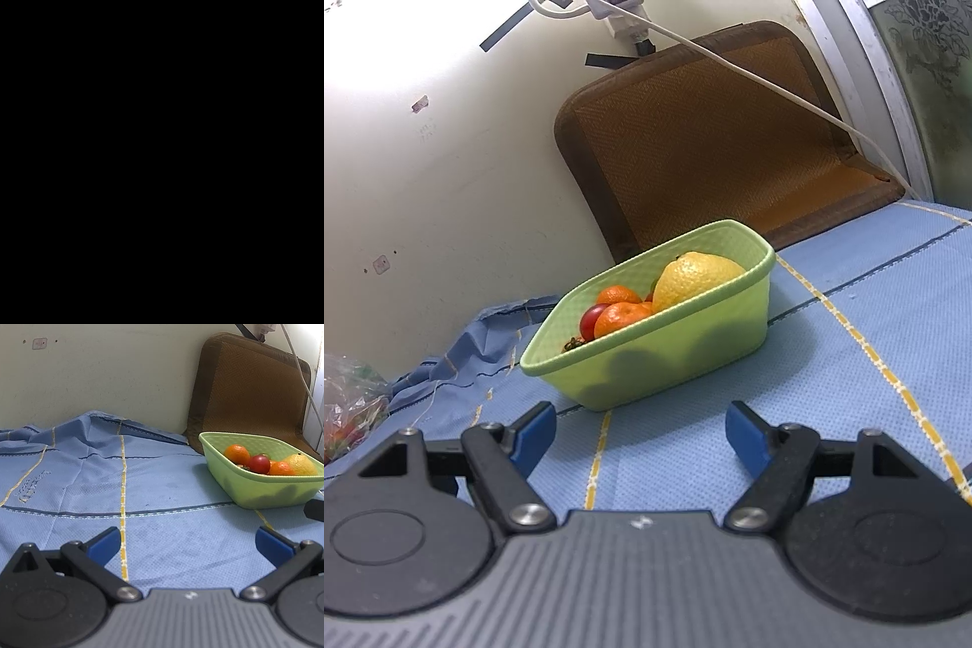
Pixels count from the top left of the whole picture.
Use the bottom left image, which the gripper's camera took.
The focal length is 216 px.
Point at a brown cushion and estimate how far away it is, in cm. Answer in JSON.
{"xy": [249, 393], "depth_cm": 47.9}
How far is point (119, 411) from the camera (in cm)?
42.8
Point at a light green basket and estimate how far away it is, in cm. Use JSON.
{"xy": [260, 494], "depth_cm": 23.3}
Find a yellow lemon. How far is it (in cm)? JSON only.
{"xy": [302, 465], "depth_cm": 26.0}
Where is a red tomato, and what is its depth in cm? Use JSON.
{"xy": [259, 464], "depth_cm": 25.7}
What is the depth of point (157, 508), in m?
0.231
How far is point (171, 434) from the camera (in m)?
0.467
